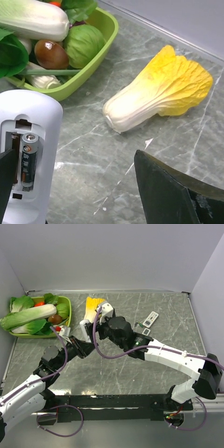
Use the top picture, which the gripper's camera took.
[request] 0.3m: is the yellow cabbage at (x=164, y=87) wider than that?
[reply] No
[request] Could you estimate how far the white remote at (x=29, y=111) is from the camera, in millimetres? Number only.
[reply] 128
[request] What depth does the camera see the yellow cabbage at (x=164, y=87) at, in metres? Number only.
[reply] 0.399
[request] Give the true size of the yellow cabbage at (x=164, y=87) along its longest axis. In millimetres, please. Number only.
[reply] 189
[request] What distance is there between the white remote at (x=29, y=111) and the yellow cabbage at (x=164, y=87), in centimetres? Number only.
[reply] 33.6
